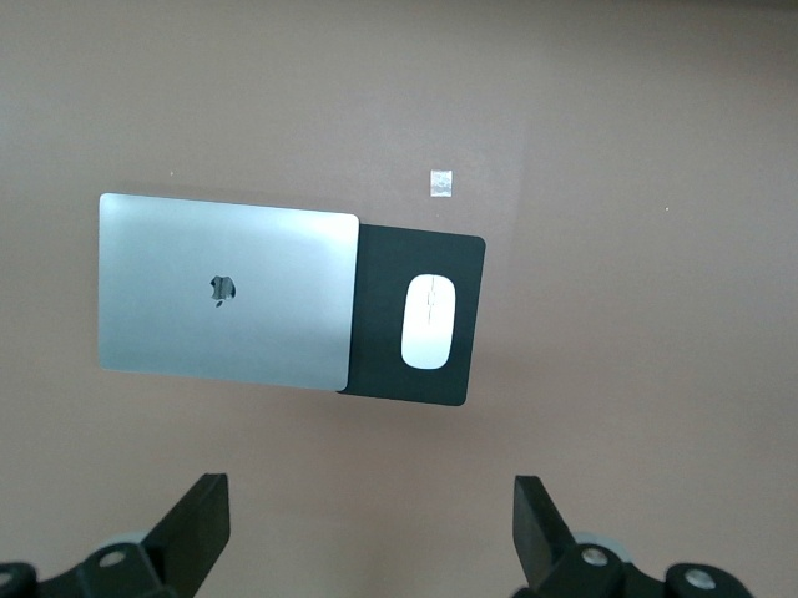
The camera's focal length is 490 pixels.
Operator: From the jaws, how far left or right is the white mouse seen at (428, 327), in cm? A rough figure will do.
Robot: Just about 4 centimetres right.
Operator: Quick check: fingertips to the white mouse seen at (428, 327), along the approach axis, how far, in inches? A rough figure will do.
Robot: 16 inches ahead.
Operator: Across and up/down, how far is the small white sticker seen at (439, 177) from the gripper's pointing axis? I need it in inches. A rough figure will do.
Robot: Move the gripper 2 inches right and 7 inches up.
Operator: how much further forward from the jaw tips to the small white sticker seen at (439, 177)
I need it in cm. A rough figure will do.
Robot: 41 centimetres from the fingertips.
